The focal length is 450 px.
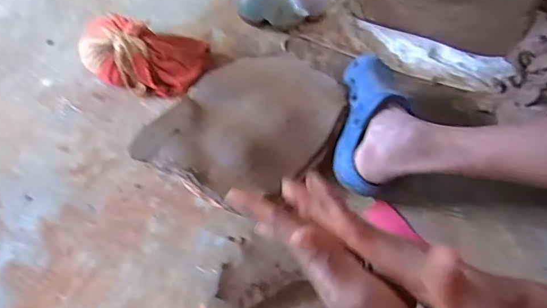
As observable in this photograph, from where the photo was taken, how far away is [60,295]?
0.63m

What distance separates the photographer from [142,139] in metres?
0.70

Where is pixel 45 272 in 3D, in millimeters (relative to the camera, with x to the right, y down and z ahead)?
(-337, 174, 648)

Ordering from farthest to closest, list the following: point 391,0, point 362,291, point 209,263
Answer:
point 391,0
point 209,263
point 362,291

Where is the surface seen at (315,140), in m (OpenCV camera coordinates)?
(0.066, -0.023, 0.728)

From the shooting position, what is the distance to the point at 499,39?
2.896ft

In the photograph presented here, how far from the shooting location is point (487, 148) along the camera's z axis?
620 mm

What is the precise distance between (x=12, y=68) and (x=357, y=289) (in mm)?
889

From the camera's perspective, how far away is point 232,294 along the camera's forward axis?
569 millimetres

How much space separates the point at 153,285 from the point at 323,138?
342 mm

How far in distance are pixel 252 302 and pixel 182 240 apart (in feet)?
0.56

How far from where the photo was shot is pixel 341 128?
2.374 feet

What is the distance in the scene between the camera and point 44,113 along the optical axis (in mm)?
820

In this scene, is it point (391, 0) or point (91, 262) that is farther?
point (391, 0)

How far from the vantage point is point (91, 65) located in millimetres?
861

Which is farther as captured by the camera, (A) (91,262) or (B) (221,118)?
(B) (221,118)

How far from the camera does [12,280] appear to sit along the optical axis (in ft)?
2.08

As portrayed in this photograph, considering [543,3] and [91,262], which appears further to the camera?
[543,3]

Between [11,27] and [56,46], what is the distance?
5.42 inches

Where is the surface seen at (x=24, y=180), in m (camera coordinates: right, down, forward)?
(-0.419, 0.045, 0.726)

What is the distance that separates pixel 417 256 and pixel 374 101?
1.350 ft

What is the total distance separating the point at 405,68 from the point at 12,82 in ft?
2.61

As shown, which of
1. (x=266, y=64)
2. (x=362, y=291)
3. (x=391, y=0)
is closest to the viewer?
(x=362, y=291)
